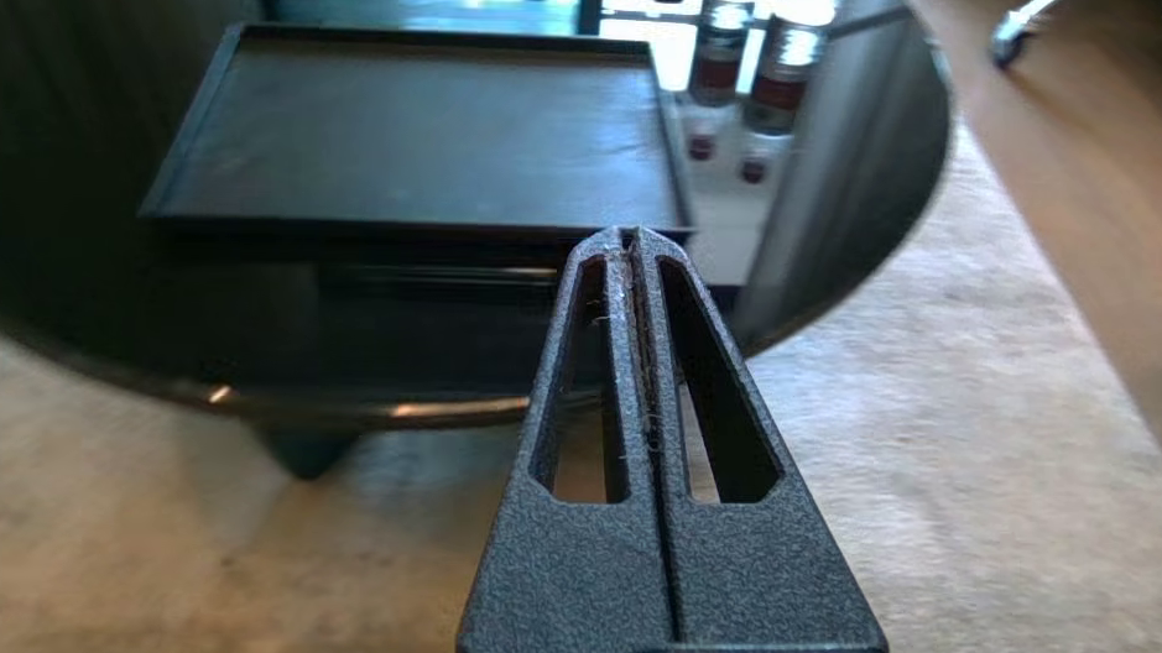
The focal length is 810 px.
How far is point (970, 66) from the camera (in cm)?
161.0
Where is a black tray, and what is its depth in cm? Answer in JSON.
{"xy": [384, 146], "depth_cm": 60.0}
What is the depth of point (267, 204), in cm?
55.0
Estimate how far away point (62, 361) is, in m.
0.449
